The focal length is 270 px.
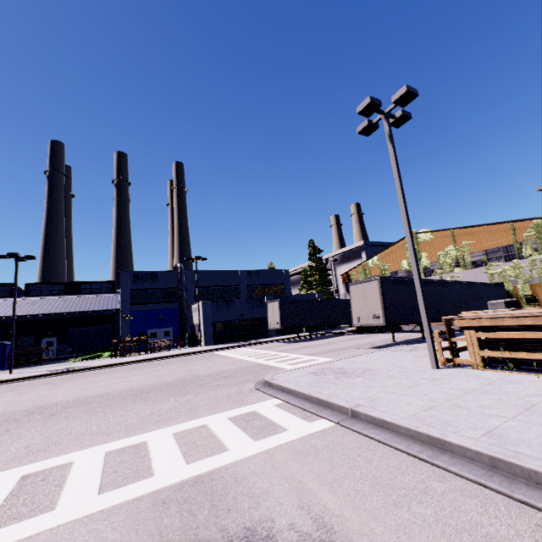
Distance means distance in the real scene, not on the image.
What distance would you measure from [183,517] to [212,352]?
2160 cm

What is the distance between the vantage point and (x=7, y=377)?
65.6ft

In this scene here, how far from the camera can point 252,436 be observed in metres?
5.98

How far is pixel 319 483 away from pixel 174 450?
326 centimetres

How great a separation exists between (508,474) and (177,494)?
4.76 metres

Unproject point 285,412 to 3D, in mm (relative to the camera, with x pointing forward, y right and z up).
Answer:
(7234, 396, -3787)

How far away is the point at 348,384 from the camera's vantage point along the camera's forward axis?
27.6 feet

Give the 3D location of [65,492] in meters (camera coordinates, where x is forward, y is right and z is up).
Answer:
(4.57, -3.46, -3.73)

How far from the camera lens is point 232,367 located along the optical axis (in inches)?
611

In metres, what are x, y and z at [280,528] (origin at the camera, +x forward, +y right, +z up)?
(3.30, 0.12, -3.13)

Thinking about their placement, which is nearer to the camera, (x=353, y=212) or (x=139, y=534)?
(x=139, y=534)

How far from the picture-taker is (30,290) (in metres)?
38.0

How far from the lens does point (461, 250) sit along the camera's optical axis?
1022 inches

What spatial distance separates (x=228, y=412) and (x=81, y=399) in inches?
307

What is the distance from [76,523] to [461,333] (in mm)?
20500

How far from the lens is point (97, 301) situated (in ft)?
119

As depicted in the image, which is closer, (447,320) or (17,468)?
(17,468)

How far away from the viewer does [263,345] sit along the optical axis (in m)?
25.8

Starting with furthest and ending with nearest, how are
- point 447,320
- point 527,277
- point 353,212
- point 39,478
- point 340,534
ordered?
point 353,212 → point 527,277 → point 447,320 → point 39,478 → point 340,534

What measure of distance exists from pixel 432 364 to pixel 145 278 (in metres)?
34.3

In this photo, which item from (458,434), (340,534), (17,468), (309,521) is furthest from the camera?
(17,468)

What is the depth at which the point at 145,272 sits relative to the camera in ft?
117

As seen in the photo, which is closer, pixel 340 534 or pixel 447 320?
pixel 340 534
